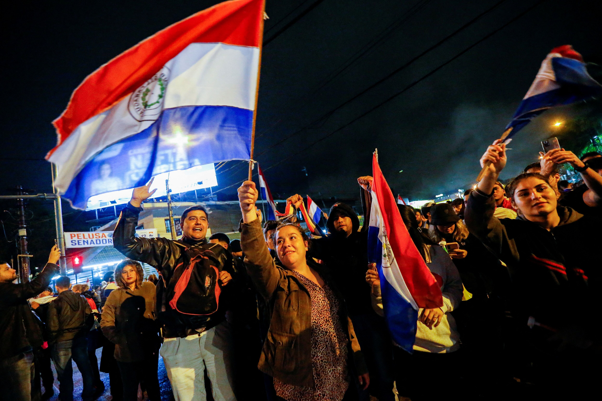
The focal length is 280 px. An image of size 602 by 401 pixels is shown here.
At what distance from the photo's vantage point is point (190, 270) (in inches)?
113

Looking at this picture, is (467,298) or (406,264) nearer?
(406,264)

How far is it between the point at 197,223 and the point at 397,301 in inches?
88.7

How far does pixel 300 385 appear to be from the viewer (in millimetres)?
2203

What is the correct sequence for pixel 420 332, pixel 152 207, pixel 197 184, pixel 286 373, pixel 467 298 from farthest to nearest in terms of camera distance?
pixel 152 207 → pixel 197 184 → pixel 467 298 → pixel 420 332 → pixel 286 373

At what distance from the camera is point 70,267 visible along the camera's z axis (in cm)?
1936

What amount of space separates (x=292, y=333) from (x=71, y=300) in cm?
483

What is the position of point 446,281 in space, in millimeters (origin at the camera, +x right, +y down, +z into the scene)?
(1462, 816, 2836)

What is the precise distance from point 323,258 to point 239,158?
6.02 feet

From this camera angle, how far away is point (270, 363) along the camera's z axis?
2250 mm

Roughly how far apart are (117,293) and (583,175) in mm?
5617

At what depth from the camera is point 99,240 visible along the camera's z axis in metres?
17.3

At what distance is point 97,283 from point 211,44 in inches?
959

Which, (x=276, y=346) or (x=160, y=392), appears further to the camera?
(x=160, y=392)

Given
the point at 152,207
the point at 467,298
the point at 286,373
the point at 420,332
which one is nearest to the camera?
the point at 286,373

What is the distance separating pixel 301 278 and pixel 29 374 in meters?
4.39

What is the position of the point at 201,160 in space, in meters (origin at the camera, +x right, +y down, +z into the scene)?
(-0.92, -0.37, 2.61)

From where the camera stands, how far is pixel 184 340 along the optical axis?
284 cm

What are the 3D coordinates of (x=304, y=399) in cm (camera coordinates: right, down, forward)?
(3, 158, 225)

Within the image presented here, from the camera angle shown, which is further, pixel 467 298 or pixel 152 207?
pixel 152 207

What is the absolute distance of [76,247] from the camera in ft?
53.5

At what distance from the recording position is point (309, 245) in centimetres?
376

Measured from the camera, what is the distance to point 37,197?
9.48 meters
